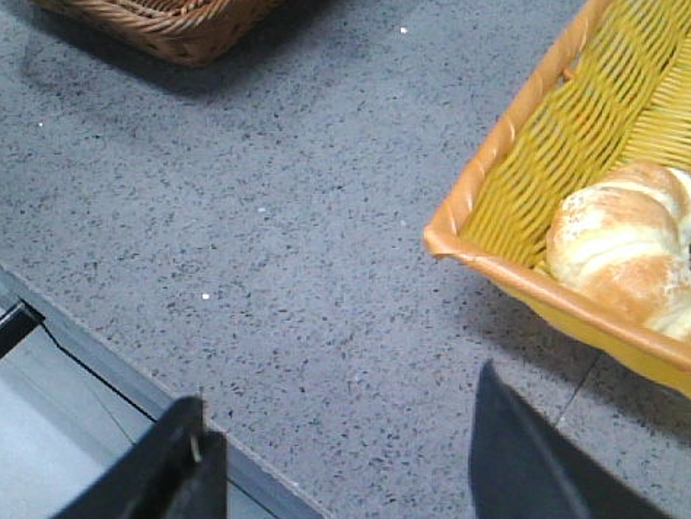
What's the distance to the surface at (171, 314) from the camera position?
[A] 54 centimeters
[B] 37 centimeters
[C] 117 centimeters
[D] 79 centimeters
[B]
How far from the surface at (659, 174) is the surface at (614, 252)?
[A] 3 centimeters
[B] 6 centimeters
[B]
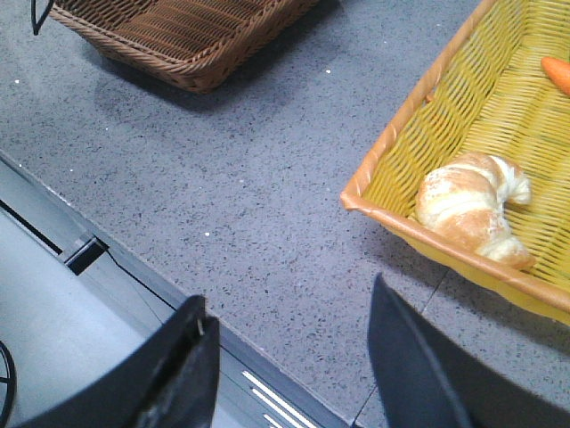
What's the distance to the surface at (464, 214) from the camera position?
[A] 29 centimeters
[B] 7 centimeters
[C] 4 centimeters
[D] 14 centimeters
[A]
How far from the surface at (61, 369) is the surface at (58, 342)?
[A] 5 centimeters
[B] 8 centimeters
[B]
